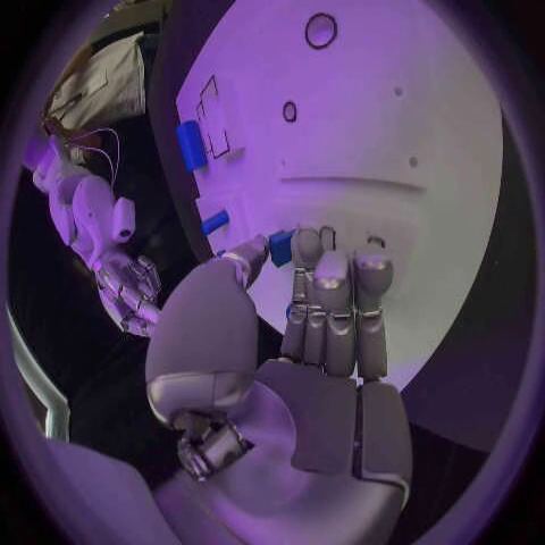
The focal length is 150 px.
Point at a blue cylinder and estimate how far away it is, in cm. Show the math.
Pixel: (209, 226)
Edge pixels: (202, 229), (227, 215)
Span in the image = √((227 - 202)² + (229 - 215)²) = 29 px
True span ≈ 3.7 cm
Distance = focal length × true span / span in the image = 150 × 3.7 / 29 = 19.1 cm
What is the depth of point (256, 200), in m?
0.163
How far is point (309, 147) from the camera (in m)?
0.092
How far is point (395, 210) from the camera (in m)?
0.075
